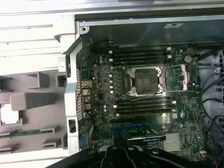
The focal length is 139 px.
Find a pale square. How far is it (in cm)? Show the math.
Position in the image: (9, 114)
Edge pixels: (8, 103), (10, 124)
Size in pixels = sqrt((10 - 8)^2 + (124 - 103)^2) = 21 px
Actual size: about 5.2 cm
Depth = focal length * actual size / size in pixels = 139 * 5.2 / 21 = 34.4 cm
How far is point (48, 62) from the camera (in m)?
0.376
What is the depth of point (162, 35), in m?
0.298
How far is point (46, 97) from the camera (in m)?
0.318
